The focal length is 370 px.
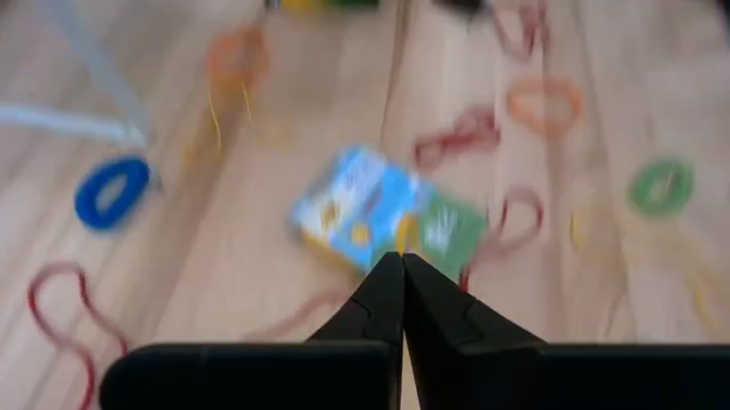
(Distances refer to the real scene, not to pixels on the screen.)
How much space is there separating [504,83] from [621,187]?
5.09 inches

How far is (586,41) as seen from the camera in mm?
361

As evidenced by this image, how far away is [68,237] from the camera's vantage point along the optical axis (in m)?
0.250

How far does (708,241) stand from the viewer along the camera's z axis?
0.870ft

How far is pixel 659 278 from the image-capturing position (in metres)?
0.250

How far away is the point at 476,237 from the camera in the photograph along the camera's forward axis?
229 mm

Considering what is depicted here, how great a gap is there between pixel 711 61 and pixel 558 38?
147mm

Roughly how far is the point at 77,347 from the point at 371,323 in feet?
0.783

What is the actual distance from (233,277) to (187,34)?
0.797 ft

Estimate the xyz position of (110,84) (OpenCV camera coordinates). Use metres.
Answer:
(-0.163, -0.077, 0.238)

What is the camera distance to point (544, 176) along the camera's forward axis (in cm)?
28.6

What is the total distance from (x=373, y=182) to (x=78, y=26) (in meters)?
0.189

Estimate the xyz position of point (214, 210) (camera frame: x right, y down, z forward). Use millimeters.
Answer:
(-106, 4, 263)

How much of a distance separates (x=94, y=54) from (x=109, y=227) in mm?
110

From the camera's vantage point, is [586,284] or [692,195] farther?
[692,195]

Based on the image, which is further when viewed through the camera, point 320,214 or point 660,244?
point 660,244

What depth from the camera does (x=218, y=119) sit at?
0.300 metres

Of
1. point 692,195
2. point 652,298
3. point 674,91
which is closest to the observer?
point 652,298

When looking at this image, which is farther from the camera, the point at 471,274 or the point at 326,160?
the point at 326,160

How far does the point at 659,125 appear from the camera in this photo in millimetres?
315

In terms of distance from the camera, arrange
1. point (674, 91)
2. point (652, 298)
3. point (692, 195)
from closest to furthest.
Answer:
point (652, 298) < point (692, 195) < point (674, 91)

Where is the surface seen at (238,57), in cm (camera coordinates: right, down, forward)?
(-11.2, -13.1, 33.2)

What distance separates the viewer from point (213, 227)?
10.12 inches
